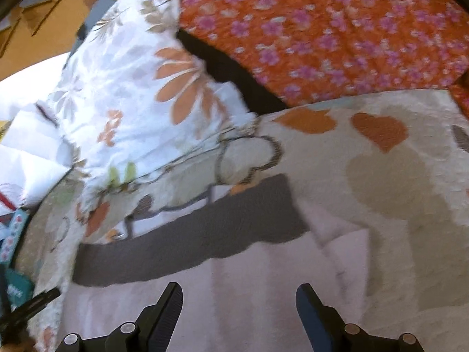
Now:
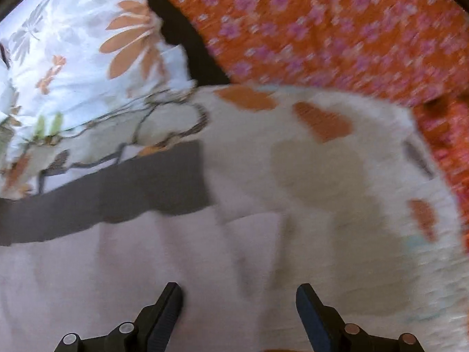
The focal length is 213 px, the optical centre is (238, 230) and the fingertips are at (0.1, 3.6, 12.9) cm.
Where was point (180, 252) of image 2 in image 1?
[287, 275]
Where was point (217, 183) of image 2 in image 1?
[309, 210]
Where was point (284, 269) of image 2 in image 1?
[375, 277]
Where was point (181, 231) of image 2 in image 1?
[285, 257]
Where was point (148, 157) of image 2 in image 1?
[240, 194]
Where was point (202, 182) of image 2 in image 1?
[296, 212]
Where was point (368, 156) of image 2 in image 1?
[427, 153]
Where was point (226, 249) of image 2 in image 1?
[327, 267]
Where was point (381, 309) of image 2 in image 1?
[456, 299]
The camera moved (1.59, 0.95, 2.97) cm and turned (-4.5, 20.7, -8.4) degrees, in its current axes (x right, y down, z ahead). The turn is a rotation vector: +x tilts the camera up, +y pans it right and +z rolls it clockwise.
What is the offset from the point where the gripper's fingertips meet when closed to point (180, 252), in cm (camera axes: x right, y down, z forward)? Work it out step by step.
Same point in image 1: (287, 275)
Lens distortion: too large to triangulate
Depth ≈ 14.7 cm
Right of the camera = (x − centre x) × depth / focal length = (180 − 238) × 14.7 / 213 = -4.0 cm
Down from the camera = (y − centre y) × depth / focal length = (252 − 230) × 14.7 / 213 = 1.5 cm
From the fingertips = (right, down, depth) − fingertips = (-4.0, 1.5, 14.7) − (0.1, 3.6, 12.9) = (-4.1, -2.1, 1.8) cm
If I closed now, would that point be between the fingertips? no
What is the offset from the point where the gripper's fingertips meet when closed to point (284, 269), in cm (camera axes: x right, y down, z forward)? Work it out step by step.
Same point in image 1: (375, 277)
Lens distortion: too large to triangulate
Depth ≈ 16.3 cm
Right of the camera = (x − centre x) × depth / focal length = (284 − 238) × 16.3 / 213 = 3.5 cm
Down from the camera = (y − centre y) × depth / focal length = (269 − 230) × 16.3 / 213 = 3.0 cm
From the fingertips = (right, down, depth) − fingertips = (3.5, 3.0, 16.3) − (0.1, 3.6, 12.9) = (3.4, -0.6, 3.4) cm
If I closed now, would that point be between the fingertips? no
